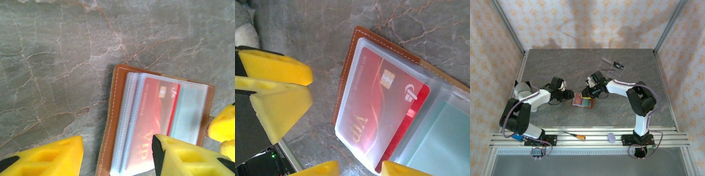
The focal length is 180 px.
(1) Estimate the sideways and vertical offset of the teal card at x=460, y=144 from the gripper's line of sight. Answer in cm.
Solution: Right by 5.2cm, up by 1.1cm.
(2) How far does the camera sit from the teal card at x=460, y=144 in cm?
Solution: 9.4cm.
